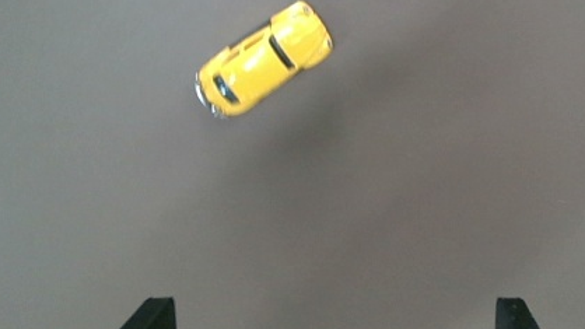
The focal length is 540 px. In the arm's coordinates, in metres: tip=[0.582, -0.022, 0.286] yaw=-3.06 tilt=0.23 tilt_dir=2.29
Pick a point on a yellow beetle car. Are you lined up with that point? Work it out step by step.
Yellow beetle car: pixel (291, 42)
Going straight down, the gripper lands at: (310, 87)
Gap right in the image ~ -0.013 m
Gap up in the image ~ 0.041 m
Image right, in the arm's axes = (cos(yaw), sin(yaw)) = (cos(-3.06), sin(-3.06)) = (-0.997, -0.082)
Image up, in the arm's axes = (-sin(yaw), cos(yaw)) = (0.082, -0.997)
Move = gap right * image right + gap up * image up = -0.013 * (-0.997, -0.082) + 0.041 * (0.082, -0.997) = (0.016, -0.040) m
Target = tip + move = (0.582, -0.022) + (0.016, -0.040) = (0.598, -0.062) m
Length of the move = sqrt(0.016**2 + (-0.040)**2) = 0.043 m
Lined up (within 0.02 m)? 0.043 >= 0.02, so no
